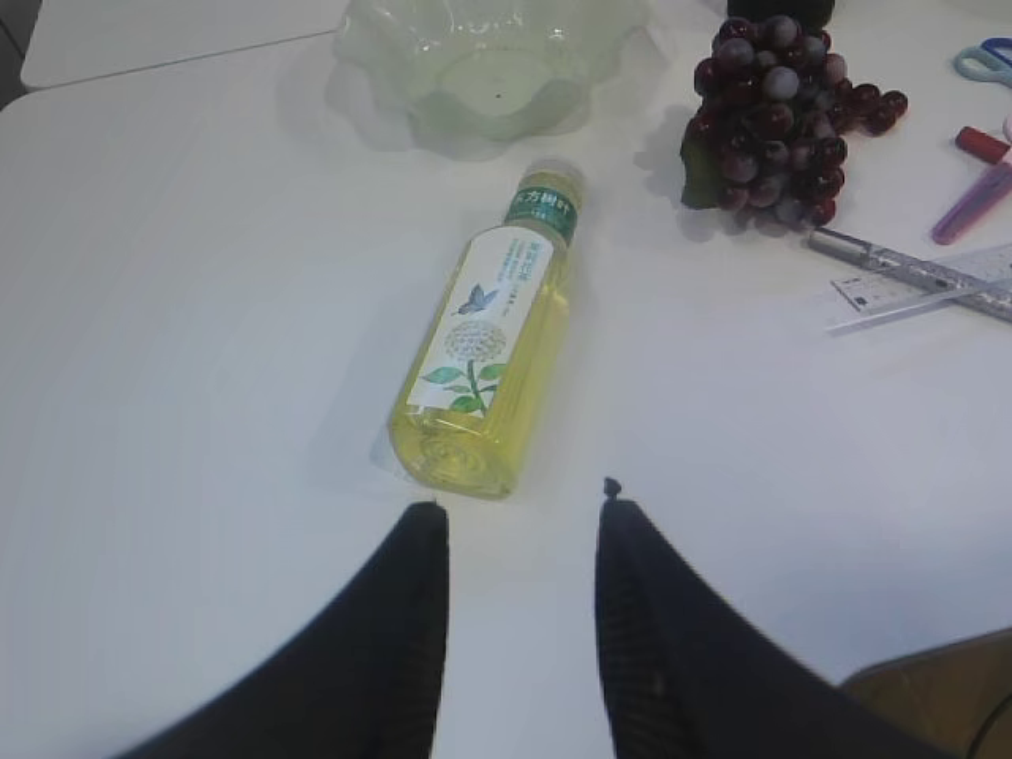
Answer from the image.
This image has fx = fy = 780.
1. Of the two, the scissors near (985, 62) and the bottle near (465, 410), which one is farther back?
scissors
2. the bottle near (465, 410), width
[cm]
6.7
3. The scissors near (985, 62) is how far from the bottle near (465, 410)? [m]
0.470
